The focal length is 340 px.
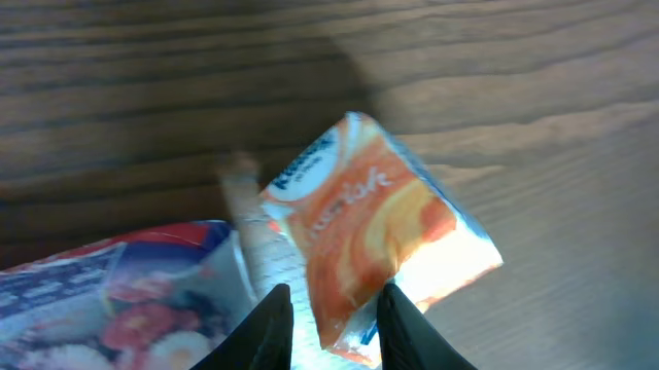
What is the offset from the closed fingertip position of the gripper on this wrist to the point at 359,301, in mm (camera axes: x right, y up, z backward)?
(8, 3, 6)

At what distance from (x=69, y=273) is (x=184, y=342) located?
3.4 cm

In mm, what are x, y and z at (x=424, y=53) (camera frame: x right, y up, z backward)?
(41, 59, -148)

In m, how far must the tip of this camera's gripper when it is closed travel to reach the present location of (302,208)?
0.033

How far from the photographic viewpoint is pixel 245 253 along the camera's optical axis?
0.451 ft

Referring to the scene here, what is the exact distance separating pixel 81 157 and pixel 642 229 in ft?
0.991

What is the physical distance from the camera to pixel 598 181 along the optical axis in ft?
0.631

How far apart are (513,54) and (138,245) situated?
17.8 centimetres

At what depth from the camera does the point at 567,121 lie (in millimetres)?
178

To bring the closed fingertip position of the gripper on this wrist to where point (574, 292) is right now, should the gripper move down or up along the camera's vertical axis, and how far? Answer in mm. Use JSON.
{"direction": "down", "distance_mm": 31}

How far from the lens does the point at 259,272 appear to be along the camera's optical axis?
5.52 inches

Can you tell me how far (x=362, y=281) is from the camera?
9.0 centimetres

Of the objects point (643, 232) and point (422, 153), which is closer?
point (422, 153)

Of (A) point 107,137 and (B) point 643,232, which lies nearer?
(A) point 107,137

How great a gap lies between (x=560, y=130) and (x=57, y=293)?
219mm

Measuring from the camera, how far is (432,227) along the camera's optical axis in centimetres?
8.8

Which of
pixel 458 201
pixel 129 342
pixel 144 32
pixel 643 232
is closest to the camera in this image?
pixel 129 342

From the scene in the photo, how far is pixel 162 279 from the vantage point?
8.3 centimetres

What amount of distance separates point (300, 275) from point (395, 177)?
0.071 metres

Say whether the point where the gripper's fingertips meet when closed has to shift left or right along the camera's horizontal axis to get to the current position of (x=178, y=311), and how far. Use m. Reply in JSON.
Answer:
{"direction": "left", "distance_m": 0.037}

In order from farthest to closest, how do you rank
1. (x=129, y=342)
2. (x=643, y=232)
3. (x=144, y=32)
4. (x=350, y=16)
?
(x=643, y=232)
(x=350, y=16)
(x=144, y=32)
(x=129, y=342)

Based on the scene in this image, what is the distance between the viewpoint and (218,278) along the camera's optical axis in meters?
0.093

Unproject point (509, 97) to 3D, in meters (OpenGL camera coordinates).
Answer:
(0.087, 0.044, -0.165)

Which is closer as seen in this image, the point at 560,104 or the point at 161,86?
the point at 161,86

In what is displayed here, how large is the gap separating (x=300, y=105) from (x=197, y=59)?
41 mm

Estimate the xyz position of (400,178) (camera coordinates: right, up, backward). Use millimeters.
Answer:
(20, 2, -98)

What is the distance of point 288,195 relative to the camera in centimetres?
11.6
